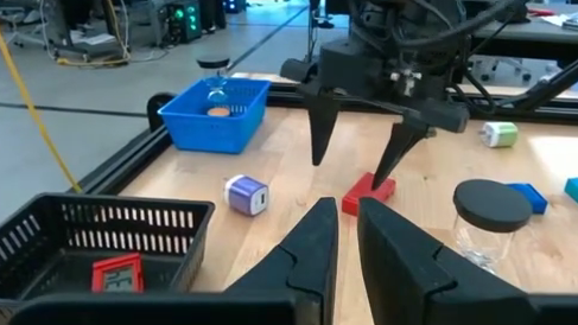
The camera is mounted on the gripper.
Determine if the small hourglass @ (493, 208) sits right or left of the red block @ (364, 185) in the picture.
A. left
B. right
B.
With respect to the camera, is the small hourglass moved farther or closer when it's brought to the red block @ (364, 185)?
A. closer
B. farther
B.
